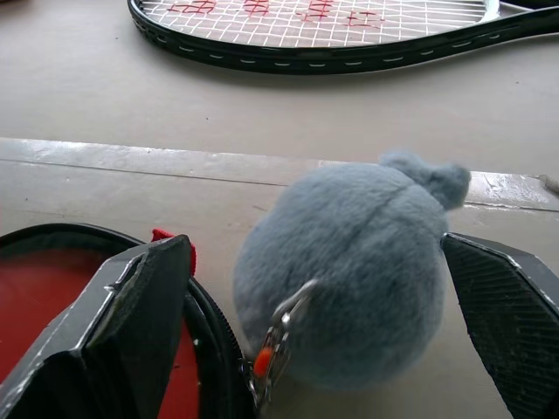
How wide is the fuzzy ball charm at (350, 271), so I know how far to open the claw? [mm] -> roughly 58 millimetres
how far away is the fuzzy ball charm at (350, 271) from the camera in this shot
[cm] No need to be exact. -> Roughly 9 centimetres.
